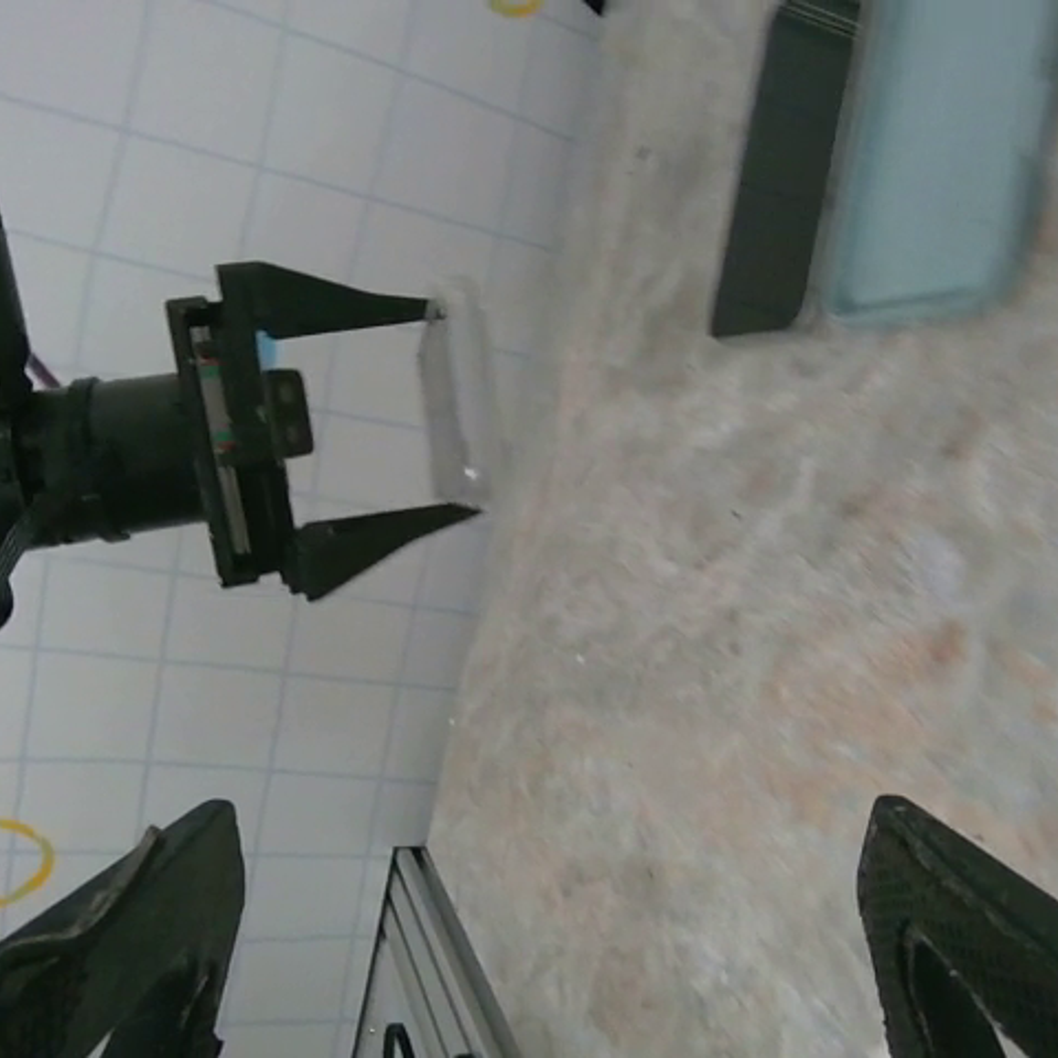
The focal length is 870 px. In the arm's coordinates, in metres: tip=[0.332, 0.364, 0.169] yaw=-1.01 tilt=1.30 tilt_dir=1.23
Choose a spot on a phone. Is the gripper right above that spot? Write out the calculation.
Phone: at (785, 168)
Spot straight below the gripper: right of the picture
Gap right in the picture ≈ -0.108 m
Gap up in the picture ≈ 0.261 m
Picture right, in the arm's axes = (cos(yaw), sin(yaw)) = (cos(-1.01), sin(-1.01)) = (0.532, -0.847)
Picture up, in the arm's axes = (-sin(yaw), cos(yaw)) = (0.847, 0.532)
Move = gap right * picture right + gap up * picture up = -0.108 * (0.532, -0.847) + 0.261 * (0.847, 0.532) = (0.164, 0.230) m
New position = tip + move = (0.332, 0.364) + (0.164, 0.230) = (0.496, 0.594) m
Length of the move = sqrt(0.164^2 + 0.230^2) = 0.282 m
Lined up (within 0.02 m)? 0.282 >= 0.02, so no
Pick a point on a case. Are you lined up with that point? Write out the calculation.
Case: at (946, 142)
Spot straight below the gripper: right of the picture
Gap right in the picture ≈ -0.043 m
Gap up in the picture ≈ 0.215 m
Picture right, in the arm's axes = (cos(yaw), sin(yaw)) = (cos(-1.01), sin(-1.01)) = (0.532, -0.847)
Picture up, in the arm's axes = (-sin(yaw), cos(yaw)) = (0.847, 0.532)
Move = gap right * picture right + gap up * picture up = -0.043 * (0.532, -0.847) + 0.215 * (0.847, 0.532) = (0.159, 0.151) m
New position = tip + move = (0.332, 0.364) + (0.159, 0.151) = (0.491, 0.515) m
Length of the move = sqrt(0.159^2 + 0.151^2) = 0.219 m
Lined up (within 0.02 m)? 0.219 >= 0.02, so no
